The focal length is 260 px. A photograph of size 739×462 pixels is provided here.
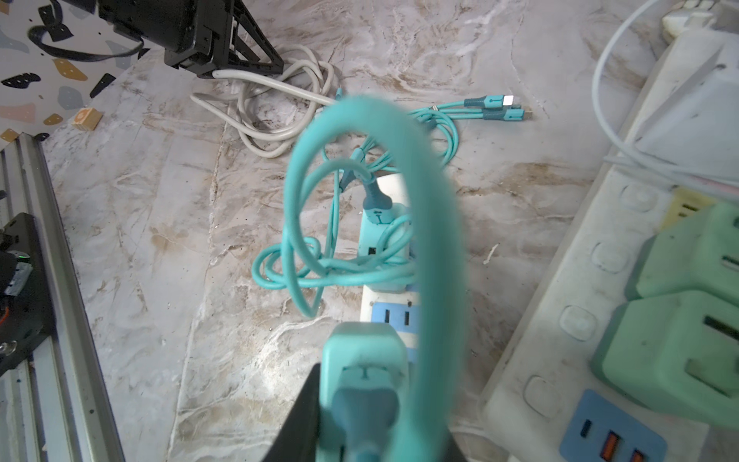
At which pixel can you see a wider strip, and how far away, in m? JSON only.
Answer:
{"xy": [559, 305], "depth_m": 0.147}

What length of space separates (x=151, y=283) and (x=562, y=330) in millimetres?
346

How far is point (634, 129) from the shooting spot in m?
0.17

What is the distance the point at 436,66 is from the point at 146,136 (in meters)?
0.39

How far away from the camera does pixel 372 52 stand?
306mm

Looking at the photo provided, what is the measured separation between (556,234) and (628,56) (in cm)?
17.4

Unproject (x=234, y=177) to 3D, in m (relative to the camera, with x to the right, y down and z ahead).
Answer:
(-0.143, -0.054, 0.288)

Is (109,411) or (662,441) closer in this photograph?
(662,441)

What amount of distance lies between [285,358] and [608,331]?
0.20 metres

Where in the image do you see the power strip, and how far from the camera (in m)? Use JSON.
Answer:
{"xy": [389, 315], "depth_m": 0.168}

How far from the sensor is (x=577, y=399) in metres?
0.13

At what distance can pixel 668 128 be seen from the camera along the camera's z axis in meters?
0.14

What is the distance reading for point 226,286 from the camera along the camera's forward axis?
0.786 ft

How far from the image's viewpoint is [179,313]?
0.24 m

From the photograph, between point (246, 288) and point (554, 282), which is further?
point (246, 288)

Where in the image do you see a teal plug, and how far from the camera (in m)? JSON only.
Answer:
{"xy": [359, 349], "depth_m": 0.075}

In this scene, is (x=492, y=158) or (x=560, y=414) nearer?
(x=560, y=414)

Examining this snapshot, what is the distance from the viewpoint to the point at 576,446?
12.4cm

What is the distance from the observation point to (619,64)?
0.734 ft

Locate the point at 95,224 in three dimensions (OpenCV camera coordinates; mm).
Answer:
(-331, -6, 318)
